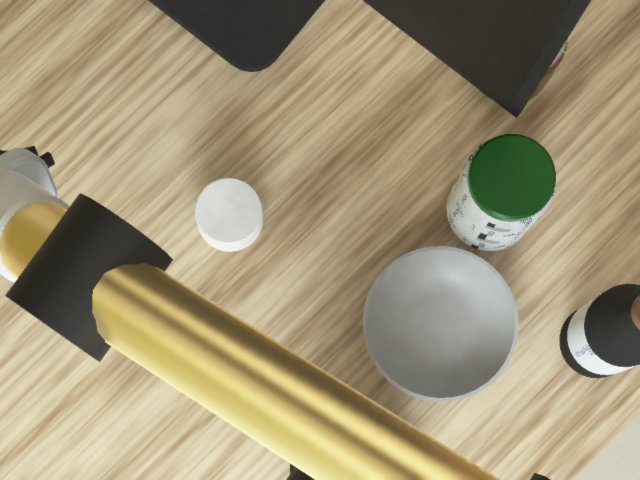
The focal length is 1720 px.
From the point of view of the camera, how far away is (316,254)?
1.404 metres

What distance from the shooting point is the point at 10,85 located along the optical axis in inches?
55.86

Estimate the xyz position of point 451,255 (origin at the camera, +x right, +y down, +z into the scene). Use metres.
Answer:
(0.106, 0.012, 1.382)

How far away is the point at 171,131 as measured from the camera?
4.646ft

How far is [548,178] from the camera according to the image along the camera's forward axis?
4.148ft

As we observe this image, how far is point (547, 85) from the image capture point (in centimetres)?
143.0

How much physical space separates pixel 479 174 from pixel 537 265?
0.170m

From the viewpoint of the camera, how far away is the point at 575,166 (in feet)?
4.659

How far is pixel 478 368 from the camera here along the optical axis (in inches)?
54.32

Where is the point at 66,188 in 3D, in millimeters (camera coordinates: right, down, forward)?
(-208, -42, 1407)

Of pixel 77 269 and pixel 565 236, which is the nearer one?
pixel 77 269

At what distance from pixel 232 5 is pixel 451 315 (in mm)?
314

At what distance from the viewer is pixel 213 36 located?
4.655 feet

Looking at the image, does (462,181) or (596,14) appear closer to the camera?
(462,181)

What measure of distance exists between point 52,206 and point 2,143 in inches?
12.41

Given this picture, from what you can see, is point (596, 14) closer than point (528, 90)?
No

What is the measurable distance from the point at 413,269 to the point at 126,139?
26.0 cm
